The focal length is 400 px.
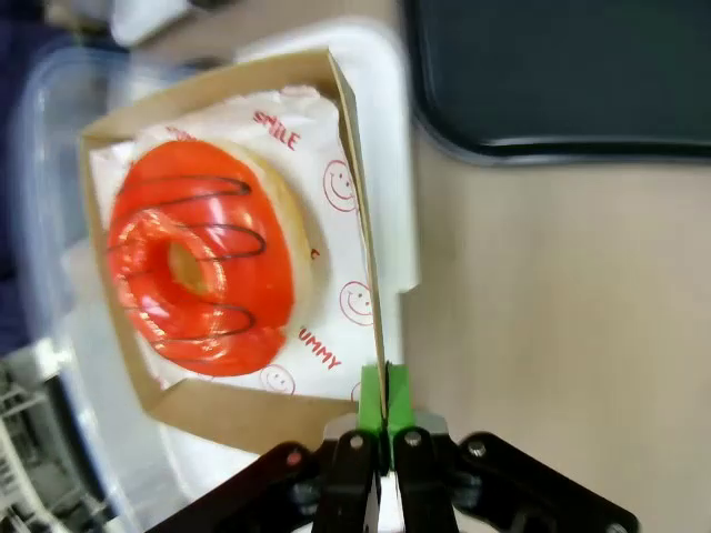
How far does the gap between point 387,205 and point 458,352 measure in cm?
11.7

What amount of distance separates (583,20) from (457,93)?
108 millimetres

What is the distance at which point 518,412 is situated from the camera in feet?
0.899

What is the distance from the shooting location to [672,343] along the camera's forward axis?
0.220 meters

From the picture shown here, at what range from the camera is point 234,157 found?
130 millimetres

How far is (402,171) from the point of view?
25.3 cm

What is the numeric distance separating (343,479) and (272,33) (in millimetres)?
323

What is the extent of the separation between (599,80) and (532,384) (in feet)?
0.713

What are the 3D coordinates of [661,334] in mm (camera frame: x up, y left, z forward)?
(-44, -215, 223)

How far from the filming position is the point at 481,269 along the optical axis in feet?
0.871

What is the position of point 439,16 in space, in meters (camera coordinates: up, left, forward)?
(0.179, -0.059, 0.237)

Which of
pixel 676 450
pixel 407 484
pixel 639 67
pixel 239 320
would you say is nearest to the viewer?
pixel 407 484

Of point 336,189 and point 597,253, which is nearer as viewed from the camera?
point 336,189

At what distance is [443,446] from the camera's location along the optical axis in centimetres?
10.0

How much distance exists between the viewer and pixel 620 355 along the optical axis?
9.34 inches

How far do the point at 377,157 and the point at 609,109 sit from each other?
16.3 centimetres

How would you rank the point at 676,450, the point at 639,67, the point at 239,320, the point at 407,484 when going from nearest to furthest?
1. the point at 407,484
2. the point at 239,320
3. the point at 639,67
4. the point at 676,450

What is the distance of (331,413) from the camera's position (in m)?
0.163

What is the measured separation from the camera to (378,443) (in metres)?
0.106

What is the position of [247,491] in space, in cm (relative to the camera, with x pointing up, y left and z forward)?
(-5.3, 2.6, 8.5)

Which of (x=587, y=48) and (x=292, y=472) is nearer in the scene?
(x=292, y=472)

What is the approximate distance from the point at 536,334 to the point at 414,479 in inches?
8.17

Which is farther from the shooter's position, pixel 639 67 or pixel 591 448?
pixel 591 448
